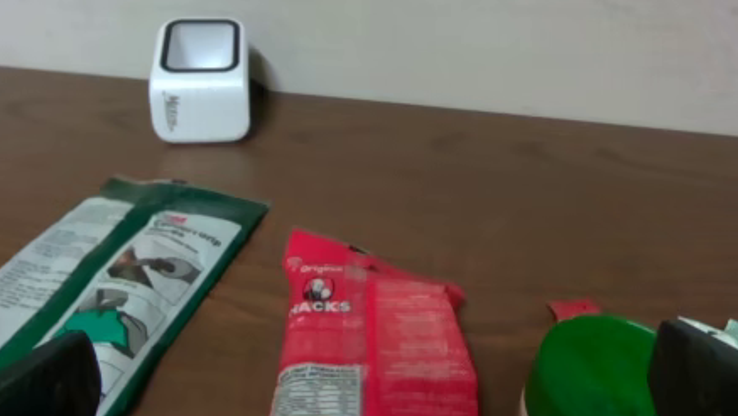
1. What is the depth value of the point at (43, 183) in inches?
17.6 inches
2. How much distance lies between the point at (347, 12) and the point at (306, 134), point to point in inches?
5.5 inches
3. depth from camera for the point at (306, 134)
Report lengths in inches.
21.4 inches
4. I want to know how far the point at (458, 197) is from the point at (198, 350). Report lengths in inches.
9.6 inches
